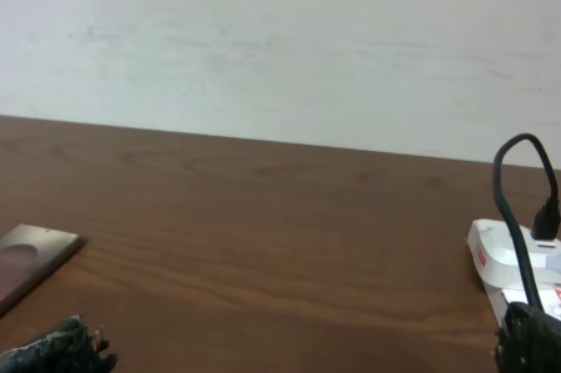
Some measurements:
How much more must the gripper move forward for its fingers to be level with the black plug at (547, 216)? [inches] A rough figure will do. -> 9 in
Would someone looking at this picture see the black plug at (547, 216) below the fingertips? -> No
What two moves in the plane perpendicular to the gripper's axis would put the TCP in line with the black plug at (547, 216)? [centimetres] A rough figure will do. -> Right: 21 cm, down: 8 cm
